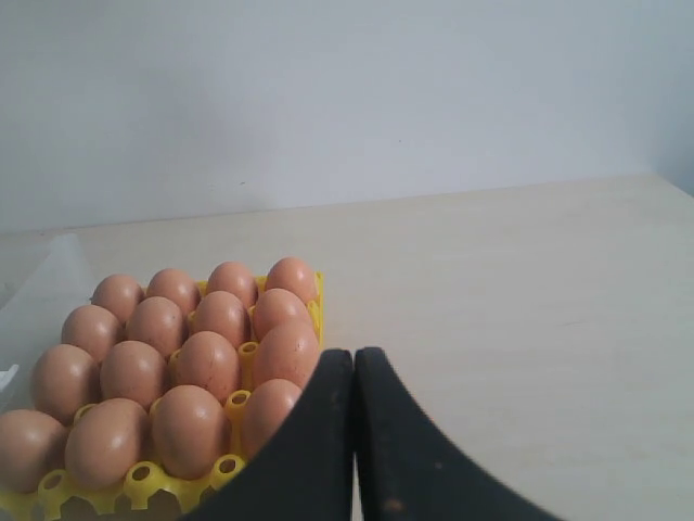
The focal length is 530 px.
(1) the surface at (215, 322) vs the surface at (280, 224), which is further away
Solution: surface at (280, 224)
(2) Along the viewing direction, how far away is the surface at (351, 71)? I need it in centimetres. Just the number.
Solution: 62.7
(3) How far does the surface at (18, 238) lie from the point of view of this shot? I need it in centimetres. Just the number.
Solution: 70.2
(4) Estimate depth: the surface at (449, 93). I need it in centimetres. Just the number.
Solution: 64.5
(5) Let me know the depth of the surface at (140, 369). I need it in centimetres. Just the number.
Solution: 34.4
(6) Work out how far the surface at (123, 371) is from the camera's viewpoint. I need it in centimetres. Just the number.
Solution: 34.0
